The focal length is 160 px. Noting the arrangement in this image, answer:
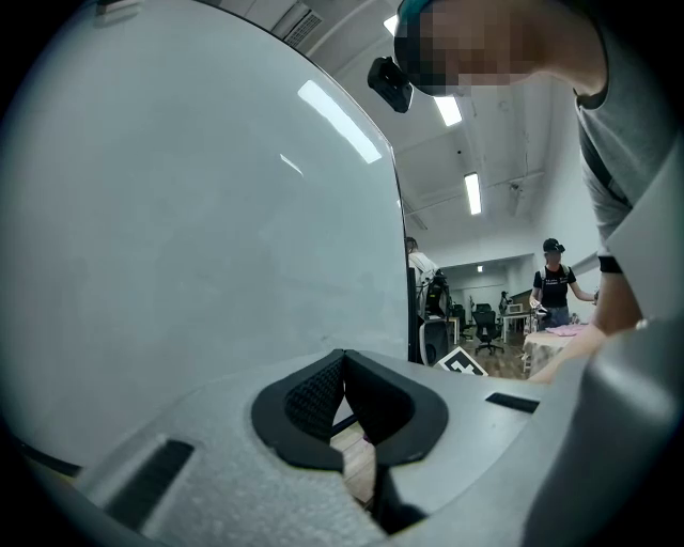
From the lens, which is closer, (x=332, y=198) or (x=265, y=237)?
(x=265, y=237)

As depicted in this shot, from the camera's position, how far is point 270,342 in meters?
0.152

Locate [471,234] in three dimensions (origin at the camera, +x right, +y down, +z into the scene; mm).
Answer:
(3265, -890, 3418)

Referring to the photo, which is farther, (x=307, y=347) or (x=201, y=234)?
(x=307, y=347)

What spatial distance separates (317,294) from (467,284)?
16.963 ft

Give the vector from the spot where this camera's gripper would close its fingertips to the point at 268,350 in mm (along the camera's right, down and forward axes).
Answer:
(-85, 31, 39)

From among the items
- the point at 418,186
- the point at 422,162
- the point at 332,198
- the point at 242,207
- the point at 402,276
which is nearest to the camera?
the point at 242,207

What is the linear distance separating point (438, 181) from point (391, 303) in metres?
3.426

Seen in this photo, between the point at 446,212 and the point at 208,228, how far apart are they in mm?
4480

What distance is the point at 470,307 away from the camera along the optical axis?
3824mm

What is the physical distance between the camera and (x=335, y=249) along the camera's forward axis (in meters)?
0.241

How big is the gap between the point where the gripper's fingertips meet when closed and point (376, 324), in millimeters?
203

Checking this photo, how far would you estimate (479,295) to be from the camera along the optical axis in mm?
3681

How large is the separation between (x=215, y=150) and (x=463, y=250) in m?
4.772

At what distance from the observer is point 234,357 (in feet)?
0.397

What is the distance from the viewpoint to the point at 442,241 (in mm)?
3971

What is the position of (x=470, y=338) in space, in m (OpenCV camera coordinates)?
(3.426, 1.846, 3.481)

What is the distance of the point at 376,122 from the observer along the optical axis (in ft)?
5.788

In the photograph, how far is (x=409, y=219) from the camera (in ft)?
13.207

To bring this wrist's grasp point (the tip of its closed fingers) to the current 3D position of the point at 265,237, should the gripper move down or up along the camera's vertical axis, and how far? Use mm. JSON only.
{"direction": "up", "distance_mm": 88}

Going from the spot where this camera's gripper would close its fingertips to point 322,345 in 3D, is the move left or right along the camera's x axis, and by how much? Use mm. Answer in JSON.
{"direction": "left", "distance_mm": 35}

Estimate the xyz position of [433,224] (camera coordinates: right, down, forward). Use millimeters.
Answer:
(2545, -1261, 4127)

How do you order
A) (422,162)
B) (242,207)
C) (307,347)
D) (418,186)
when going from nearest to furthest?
(242,207), (307,347), (422,162), (418,186)

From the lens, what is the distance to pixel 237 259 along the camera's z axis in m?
0.138

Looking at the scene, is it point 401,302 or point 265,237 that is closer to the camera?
point 265,237

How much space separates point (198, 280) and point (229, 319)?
4.4 cm

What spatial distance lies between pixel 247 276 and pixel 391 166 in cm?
61.5
